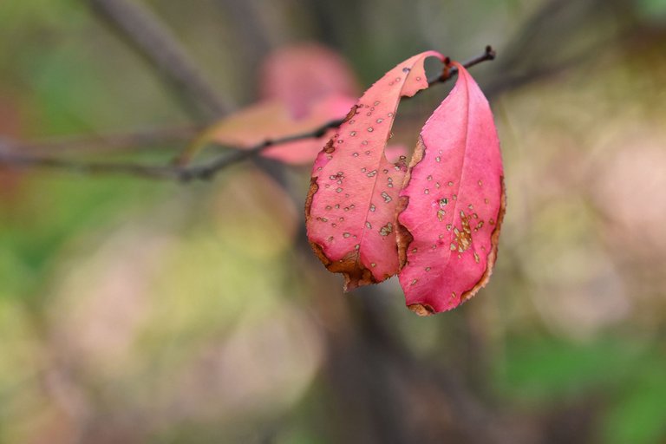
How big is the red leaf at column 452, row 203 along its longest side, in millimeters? 51
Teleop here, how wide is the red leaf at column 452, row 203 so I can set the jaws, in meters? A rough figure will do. 0.02
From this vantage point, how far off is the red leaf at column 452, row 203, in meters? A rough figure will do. 0.23
